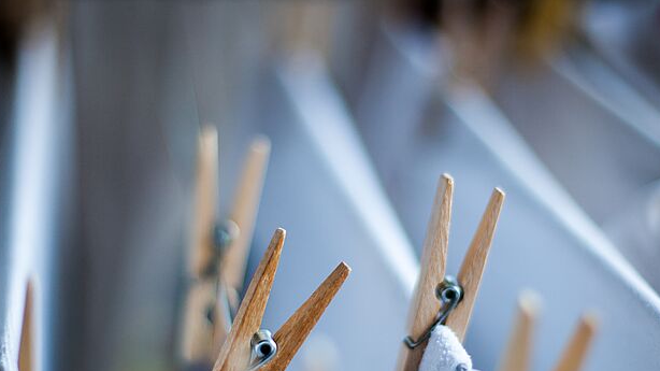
Q: What distance is the metal spring on clothespin at (448, 305) from the camera at?
A: Approx. 0.31 m
Q: From the camera's point of view, which is nearer: the spot at pixel (656, 320) or the spot at pixel (515, 281)?
A: The spot at pixel (656, 320)
Q: Distance of the spot at pixel (622, 353) from the lens?
A: Approx. 0.34 m
Q: distance from camera to the spot at pixel (210, 262)?
A: Approx. 0.39 m
Q: how far the metal spring on clothespin at (448, 305) from the spot at pixel (622, 353)
A: Approx. 0.06 m
